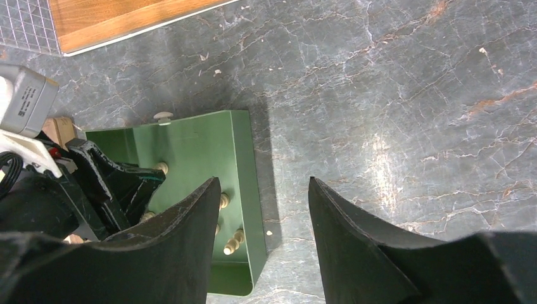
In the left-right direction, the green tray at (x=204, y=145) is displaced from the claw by 7.5 centimeters to the left.
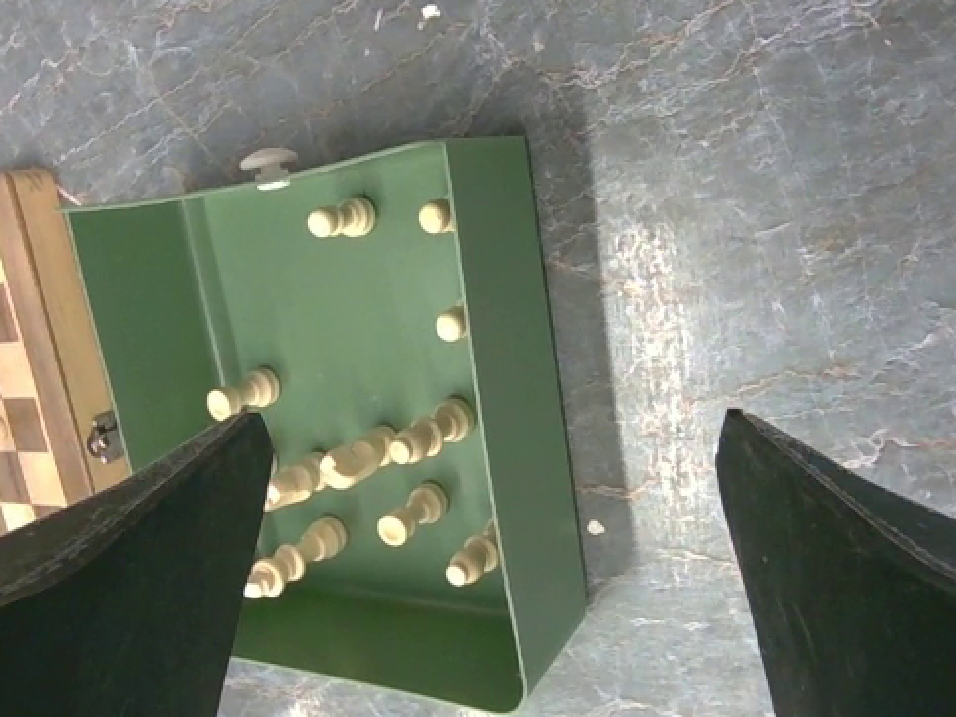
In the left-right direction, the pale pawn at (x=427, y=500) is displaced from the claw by 2.8 centimeters to the left.
